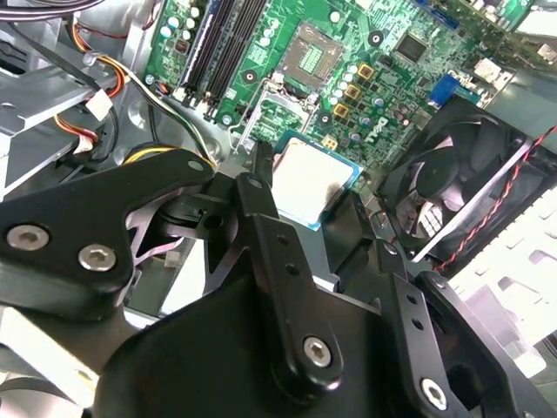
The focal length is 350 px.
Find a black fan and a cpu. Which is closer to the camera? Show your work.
Black fan: pixel (452, 191), depth ~ 21.2 cm
Cpu: pixel (311, 178), depth ~ 14.9 cm
Depths: 14.9 < 21.2
Answer: cpu
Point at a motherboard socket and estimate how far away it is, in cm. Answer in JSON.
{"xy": [314, 53], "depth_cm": 27.9}
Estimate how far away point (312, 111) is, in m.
0.299
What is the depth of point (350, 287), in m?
0.122
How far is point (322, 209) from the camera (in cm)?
15.7
